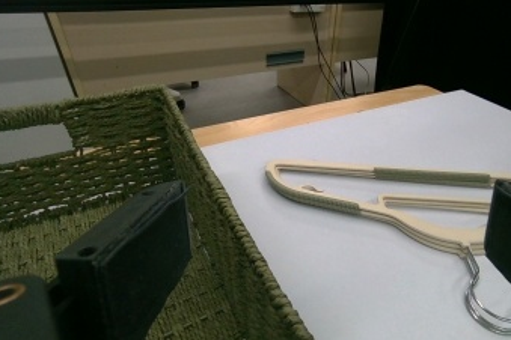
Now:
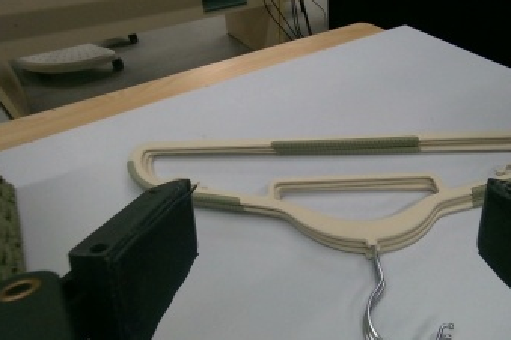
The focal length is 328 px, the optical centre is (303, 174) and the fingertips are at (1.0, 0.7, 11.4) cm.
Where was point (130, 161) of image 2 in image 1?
[267, 171]
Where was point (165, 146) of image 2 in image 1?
[290, 163]
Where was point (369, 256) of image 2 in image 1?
[462, 256]
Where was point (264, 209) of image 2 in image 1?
[377, 214]
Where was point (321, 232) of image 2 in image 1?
[426, 233]
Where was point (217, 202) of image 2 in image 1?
[340, 205]
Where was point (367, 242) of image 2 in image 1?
[462, 244]
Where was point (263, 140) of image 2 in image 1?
[365, 166]
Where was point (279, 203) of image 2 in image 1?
[389, 211]
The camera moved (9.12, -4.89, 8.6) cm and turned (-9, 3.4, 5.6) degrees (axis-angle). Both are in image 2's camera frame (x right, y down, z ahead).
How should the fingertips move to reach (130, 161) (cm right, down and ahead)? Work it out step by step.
Match in image 1: (267, 171)
Lens distortion: small
Corrected for the turn = (267, 171) rotated by (9, -3.4, -5.6) degrees = (244, 123)
Parallax in x = 244 − 130 = 114 px
Pixels from centre = 244 − 303 = -59 px
Depth = (focal length × move right − pixels from centre × move ahead) / parallax = (328 × 9.12 − (-59) × 8.6) / 114 = (2991.36 − (-507.4)) / 114 = 3498.76 / 114 = 30.7 cm
Right of the camera = (x − centre x) × depth / focal length = (130 − 303) × 30.7 / 328 = -16.2 cm
Down from the camera = (y − centre y) × depth / focal length = (161 − 174) × 30.7 / 328 = -1.2 cm
From the fingertips = (right, down, depth) − fingertips = (-16.2, -1.2, 30.7) − (1.0, 0.7, 11.4) = (-17.2, -1.9, 19.3) cm
Between the fingers? no
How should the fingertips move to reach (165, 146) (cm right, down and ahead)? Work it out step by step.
Match in image 1: (290, 163)
Lens distortion: small
Corrected for the turn = (290, 163) rotated by (9, -3.4, -5.6) degrees = (266, 113)
Parallax in x = 266 − 165 = 101 px
Pixels from centre = 266 − 303 = -37 px
Depth = (focal length × move right − pixels from centre × move ahead) / parallax = (328 × 9.12 − (-37) × 8.6) / 101 = (2991.36 − (-318.2)) / 101 = 3309.56 / 101 = 32.8 cm
Right of the camera = (x − centre x) × depth / focal length = (165 − 303) × 32.8 / 328 = -13.8 cm
Down from the camera = (y − centre y) × depth / focal length = (146 − 174) × 32.8 / 328 = -2.8 cm
From the fingertips = (right, down, depth) − fingertips = (-13.8, -2.8, 32.8) − (1.0, 0.7, 11.4) = (-14.8, -3.5, 21.4) cm
Between the fingers? no
